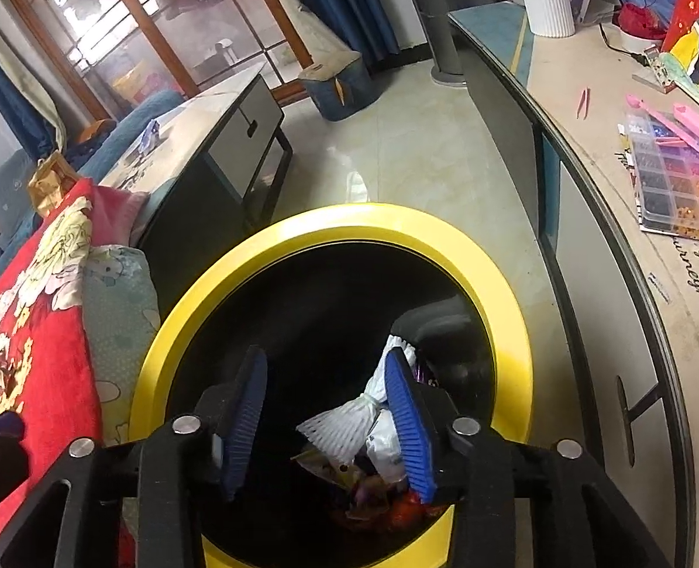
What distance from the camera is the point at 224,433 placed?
75 millimetres

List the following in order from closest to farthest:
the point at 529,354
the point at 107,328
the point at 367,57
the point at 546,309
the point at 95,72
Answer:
the point at 529,354 → the point at 107,328 → the point at 546,309 → the point at 367,57 → the point at 95,72

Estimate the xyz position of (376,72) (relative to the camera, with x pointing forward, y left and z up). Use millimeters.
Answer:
(1651, -161, 1104)

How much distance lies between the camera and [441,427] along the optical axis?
8.2 cm

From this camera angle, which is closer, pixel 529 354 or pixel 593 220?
pixel 529 354

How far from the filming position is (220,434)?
0.074 meters

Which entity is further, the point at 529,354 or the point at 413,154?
the point at 413,154

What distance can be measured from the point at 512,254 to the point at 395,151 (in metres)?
0.627

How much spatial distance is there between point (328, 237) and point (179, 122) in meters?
1.164

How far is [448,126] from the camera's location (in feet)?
3.902

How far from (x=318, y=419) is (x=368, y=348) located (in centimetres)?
8.5

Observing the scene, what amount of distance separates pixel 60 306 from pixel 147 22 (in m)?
2.285

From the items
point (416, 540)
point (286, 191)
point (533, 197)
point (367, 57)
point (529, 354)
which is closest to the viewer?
point (416, 540)

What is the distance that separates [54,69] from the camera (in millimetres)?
1575

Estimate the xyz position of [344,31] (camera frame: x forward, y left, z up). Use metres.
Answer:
(1.388, 0.002, 1.185)

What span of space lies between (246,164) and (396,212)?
997 mm

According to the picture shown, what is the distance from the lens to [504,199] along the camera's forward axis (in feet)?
2.930

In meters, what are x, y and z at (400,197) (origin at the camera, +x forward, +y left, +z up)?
(1.063, -0.158, 0.261)

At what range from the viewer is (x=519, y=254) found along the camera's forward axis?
777 mm

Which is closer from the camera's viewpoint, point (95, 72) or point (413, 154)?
point (413, 154)

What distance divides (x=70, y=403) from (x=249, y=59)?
7.519 ft

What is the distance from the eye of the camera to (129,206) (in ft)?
2.162

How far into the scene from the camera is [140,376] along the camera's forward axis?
244 millimetres
